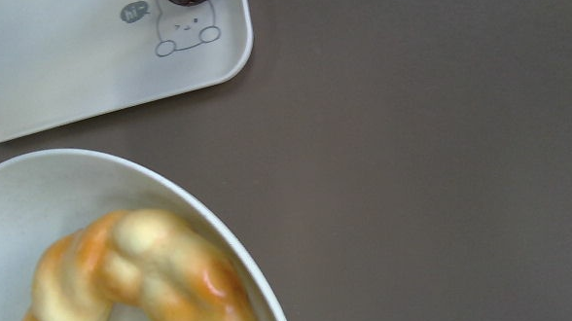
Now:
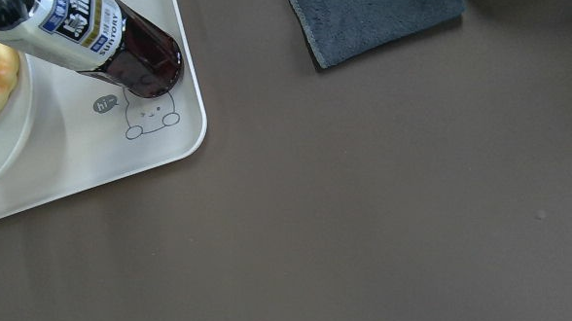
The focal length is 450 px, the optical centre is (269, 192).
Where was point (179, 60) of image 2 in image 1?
out of view
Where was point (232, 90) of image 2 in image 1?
[287, 1]
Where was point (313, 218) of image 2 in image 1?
[373, 168]
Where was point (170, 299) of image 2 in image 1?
hidden
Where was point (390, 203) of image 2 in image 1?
[475, 158]
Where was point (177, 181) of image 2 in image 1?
[212, 110]
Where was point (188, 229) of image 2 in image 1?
[220, 168]
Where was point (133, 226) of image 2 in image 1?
[159, 159]
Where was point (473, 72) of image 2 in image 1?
out of view
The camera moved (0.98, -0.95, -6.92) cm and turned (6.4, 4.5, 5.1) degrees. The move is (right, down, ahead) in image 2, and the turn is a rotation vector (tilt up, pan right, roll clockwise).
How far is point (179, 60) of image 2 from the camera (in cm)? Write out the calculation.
Match in image 1: out of view, so can't triangulate
Depth ≈ 41.7 cm
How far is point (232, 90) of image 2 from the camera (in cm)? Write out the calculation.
Match in image 1: (287, 1)
Lens distortion: small
With the camera's turn undone = (287, 1) rotated by (-6.4, -4.5, -5.1) degrees = (237, 58)
Disparity in y = 58 − 90 = -32 px
Pixels from centre = 58 − 192 = -134 px
Depth = (focal length × move down − pixels from centre × move ahead) ÷ disparity = (450 × (-0.95) − (-134) × (-6.92)) ÷ (-32) = (-427.5 − 927.28) ÷ (-32) = -1354.78 ÷ (-32) = 42.3 cm
